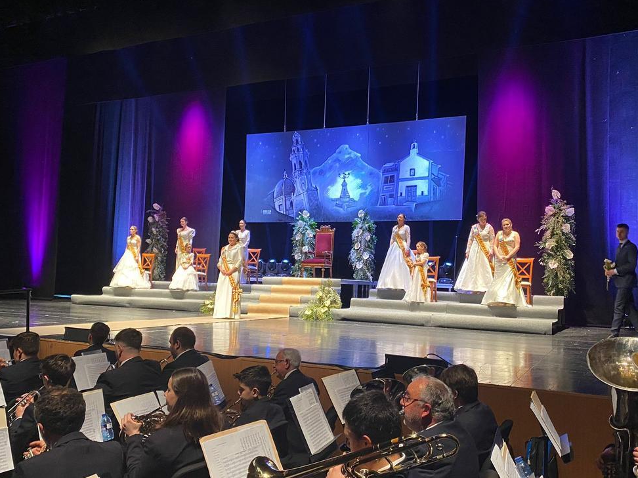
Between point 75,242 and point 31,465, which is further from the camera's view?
point 75,242

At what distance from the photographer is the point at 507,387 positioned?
3549 millimetres

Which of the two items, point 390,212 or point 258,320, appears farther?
point 390,212

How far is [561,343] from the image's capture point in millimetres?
7399

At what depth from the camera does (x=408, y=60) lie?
34.1 feet

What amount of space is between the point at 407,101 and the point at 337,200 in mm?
2690

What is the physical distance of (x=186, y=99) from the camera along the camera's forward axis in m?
14.7

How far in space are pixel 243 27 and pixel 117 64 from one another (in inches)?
140

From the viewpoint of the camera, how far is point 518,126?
10.7 m

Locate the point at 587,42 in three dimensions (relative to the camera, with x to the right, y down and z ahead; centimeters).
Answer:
(451, -331, 1009)

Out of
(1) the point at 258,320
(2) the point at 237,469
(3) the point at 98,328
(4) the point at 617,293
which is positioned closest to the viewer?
(2) the point at 237,469

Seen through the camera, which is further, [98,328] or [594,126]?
[594,126]

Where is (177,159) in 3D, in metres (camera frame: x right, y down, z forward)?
(-3.44, -1.95, 14.73)

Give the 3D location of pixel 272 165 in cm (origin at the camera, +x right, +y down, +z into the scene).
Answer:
(-109, -174, 1431)

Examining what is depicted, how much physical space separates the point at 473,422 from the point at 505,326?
6706mm

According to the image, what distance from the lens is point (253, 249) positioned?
44.7 ft

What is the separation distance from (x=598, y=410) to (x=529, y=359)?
8.42 feet

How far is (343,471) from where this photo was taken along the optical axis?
69.6 inches

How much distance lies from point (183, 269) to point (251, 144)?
3.83m

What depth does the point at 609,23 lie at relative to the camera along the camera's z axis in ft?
29.5

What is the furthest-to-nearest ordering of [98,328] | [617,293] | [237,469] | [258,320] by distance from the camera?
[258,320] → [617,293] → [98,328] → [237,469]

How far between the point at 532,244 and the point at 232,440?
9456 millimetres

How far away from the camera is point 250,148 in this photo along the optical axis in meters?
14.6
